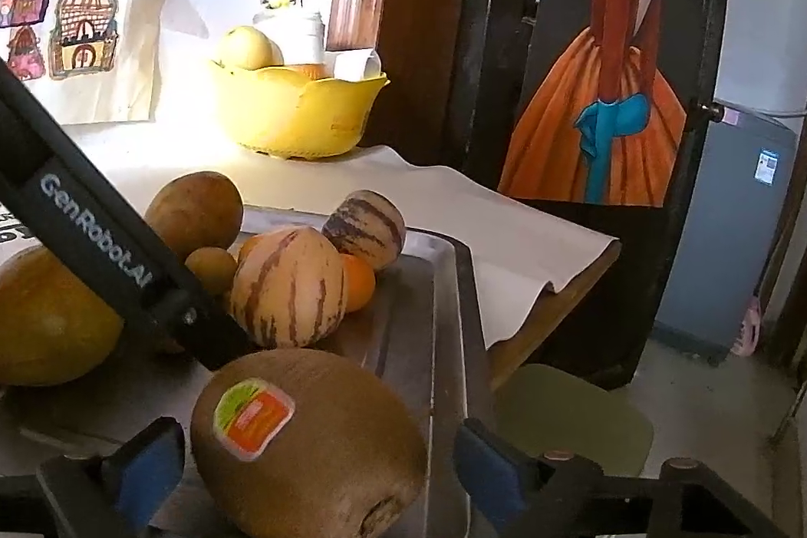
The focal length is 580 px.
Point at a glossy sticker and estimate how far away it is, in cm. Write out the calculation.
Pixel: (251, 414)
Edges: (224, 446), (274, 386)
Span in the image = sqrt((274 - 224)^2 + (446 - 386)^2) = 78 px
True span ≈ 1.8 cm
Distance from the camera = focal length * true span / span in the image = 580 * 1.8 / 78 = 13.4 cm
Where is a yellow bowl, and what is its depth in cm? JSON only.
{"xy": [281, 113], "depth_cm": 57.1}
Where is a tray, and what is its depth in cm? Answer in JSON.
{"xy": [421, 338], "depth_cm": 27.4}
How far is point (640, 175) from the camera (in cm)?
113.0
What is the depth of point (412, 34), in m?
0.73
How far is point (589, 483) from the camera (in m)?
0.08
